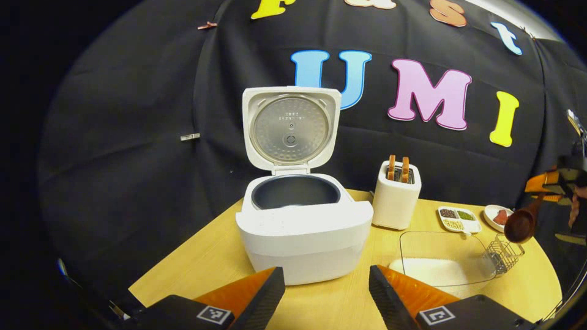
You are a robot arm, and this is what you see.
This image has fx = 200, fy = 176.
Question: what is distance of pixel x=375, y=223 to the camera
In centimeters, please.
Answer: 49.1 cm

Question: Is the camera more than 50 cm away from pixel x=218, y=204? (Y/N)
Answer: Y

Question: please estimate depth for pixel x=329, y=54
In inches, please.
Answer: 26.5 in

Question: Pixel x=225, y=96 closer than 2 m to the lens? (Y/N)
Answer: Y

